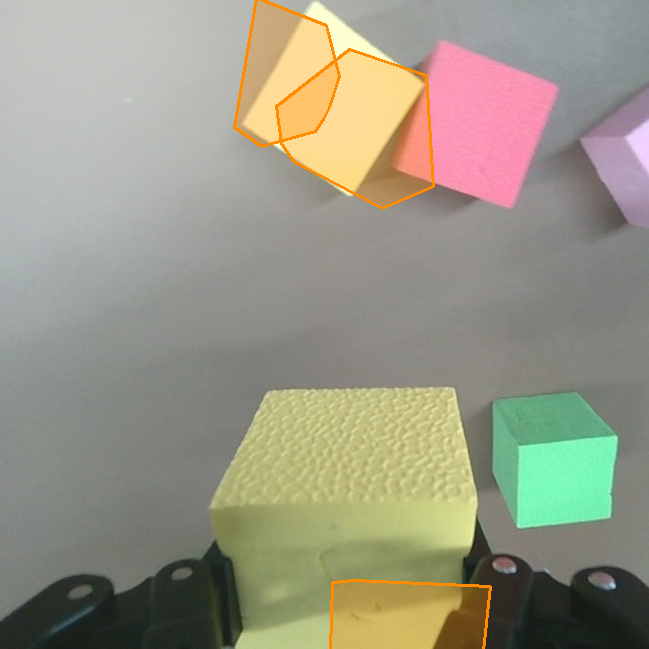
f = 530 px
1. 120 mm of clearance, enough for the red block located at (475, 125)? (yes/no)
yes
